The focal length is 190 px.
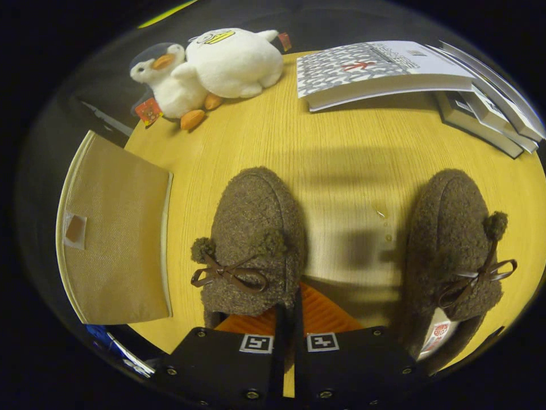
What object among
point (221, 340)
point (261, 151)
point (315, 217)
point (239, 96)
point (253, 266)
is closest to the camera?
point (221, 340)

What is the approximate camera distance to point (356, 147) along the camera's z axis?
0.611 feet

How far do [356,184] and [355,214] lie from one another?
0.037 m

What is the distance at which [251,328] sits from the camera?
81mm

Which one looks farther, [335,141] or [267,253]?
[335,141]

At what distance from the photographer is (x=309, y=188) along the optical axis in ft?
0.637

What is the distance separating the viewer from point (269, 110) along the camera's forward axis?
0.816 ft

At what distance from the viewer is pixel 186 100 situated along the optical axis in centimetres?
24.8

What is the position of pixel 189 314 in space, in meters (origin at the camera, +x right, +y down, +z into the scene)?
(-0.128, 0.180, 0.210)

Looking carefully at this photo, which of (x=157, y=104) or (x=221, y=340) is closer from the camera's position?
(x=221, y=340)

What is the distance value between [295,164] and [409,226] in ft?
0.473

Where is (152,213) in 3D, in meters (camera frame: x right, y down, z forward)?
(-0.179, 0.013, 0.234)

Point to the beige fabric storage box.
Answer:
[114,239]

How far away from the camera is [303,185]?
0.197 meters

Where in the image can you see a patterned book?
(375, 71)

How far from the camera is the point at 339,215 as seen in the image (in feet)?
0.575

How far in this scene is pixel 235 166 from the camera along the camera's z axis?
0.782 ft

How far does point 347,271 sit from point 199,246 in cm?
13.5

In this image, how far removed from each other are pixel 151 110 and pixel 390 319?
0.479 metres

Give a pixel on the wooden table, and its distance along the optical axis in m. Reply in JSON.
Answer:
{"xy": [352, 154], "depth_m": 0.186}

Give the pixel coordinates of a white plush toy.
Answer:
(233,60)

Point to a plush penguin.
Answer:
(170, 85)
